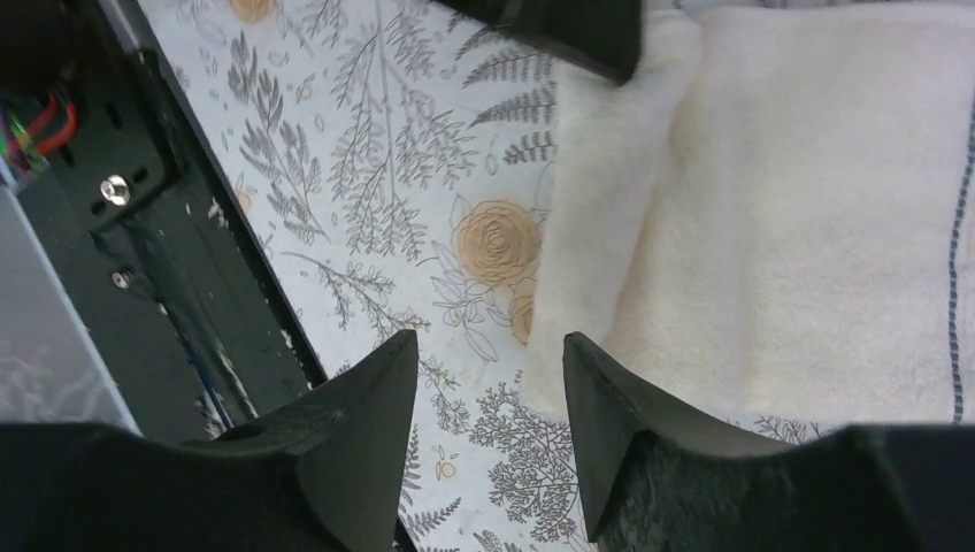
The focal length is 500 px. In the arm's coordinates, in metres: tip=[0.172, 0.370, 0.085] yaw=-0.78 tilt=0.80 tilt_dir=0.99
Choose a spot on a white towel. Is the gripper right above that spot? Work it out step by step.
White towel: pixel (757, 263)
Going straight down, the gripper lands at: (529, 301)
Gap right in the picture ≈ 0.096 m
Gap up in the picture ≈ 0.019 m
Picture right, in the arm's axes = (cos(yaw), sin(yaw)) = (cos(-0.78), sin(-0.78)) = (0.711, -0.703)
Picture up, in the arm's axes = (-sin(yaw), cos(yaw)) = (0.703, 0.711)
Move = gap right × picture right + gap up × picture up = 0.096 × (0.711, -0.703) + 0.019 × (0.703, 0.711) = (0.082, -0.054) m
Target = tip + move = (0.172, 0.370) + (0.082, -0.054) = (0.254, 0.316) m
Length of the move = √(0.082² + (-0.054)²) = 0.098 m
Lined up (within 0.02 m)? 0.098 ≥ 0.02, so no
